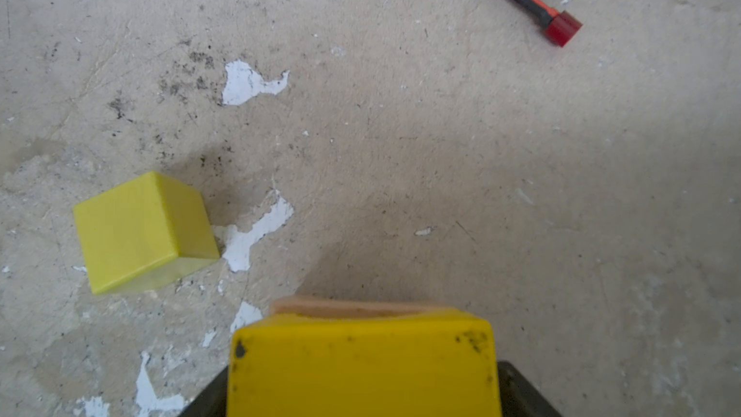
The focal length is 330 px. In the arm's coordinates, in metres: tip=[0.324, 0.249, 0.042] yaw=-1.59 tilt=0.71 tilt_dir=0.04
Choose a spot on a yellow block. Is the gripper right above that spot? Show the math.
Yellow block: at (363, 391)
Going straight down, the gripper lands at: (363, 383)
Error right in the picture ≈ 0.001 m
Error up in the picture ≈ 0.006 m, ignoring height (the point only appears below the landing spot because of the viewpoint)
Picture right, in the arm's axes = (cos(yaw), sin(yaw)) = (cos(-1.59), sin(-1.59)) = (-0.019, -1.000)
Picture up, in the arm's axes = (-sin(yaw), cos(yaw)) = (1.000, -0.019)
Move = error right × picture right + error up × picture up = 0.001 × (-0.019, -1.000) + 0.006 × (1.000, -0.019) = (0.006, -0.001) m
Goal = tip + move = (0.324, 0.249) + (0.006, -0.001) = (0.330, 0.248) m
Distance to move = √(0.006² + (-0.001)²) = 0.006 m
Lined up (within 0.02 m)? 0.006 < 0.02, so yes
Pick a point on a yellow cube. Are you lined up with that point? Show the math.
Yellow cube: at (140, 231)
Going straight down, the gripper lands at: (363, 383)
Error right in the picture ≈ -0.074 m
Error up in the picture ≈ 0.043 m
Picture right, in the arm's axes = (cos(yaw), sin(yaw)) = (cos(-1.59), sin(-1.59)) = (-0.019, -1.000)
Picture up, in the arm's axes = (-sin(yaw), cos(yaw)) = (1.000, -0.019)
Move = error right × picture right + error up × picture up = -0.074 × (-0.019, -1.000) + 0.043 × (1.000, -0.019) = (0.044, 0.073) m
Goal = tip + move = (0.324, 0.249) + (0.044, 0.073) = (0.368, 0.322) m
Distance to move = √(0.044² + 0.073²) = 0.085 m
Lined up (within 0.02 m)? 0.085 ≥ 0.02, so no
